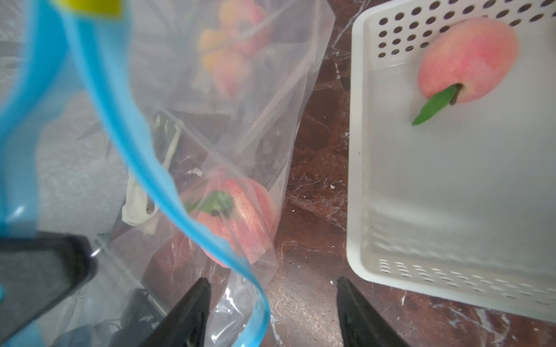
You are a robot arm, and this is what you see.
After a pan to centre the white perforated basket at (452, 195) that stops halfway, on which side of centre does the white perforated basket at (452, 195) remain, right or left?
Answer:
Right
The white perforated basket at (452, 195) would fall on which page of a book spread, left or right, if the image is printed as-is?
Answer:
Right
